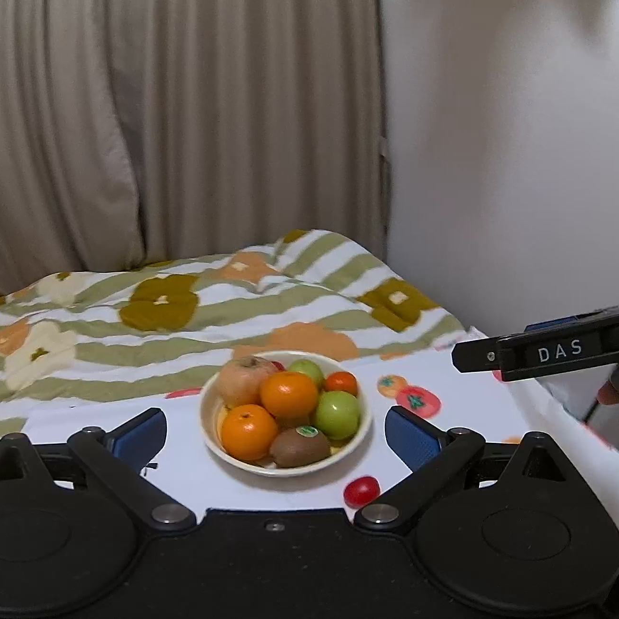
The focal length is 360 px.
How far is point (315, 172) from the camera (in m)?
1.372
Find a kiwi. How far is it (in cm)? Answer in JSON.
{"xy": [298, 446], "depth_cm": 32.5}
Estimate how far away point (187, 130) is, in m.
1.131
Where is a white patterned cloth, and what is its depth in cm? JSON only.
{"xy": [479, 401], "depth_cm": 41.3}
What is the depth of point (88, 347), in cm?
84.7
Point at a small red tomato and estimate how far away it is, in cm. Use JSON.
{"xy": [362, 491], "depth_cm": 30.2}
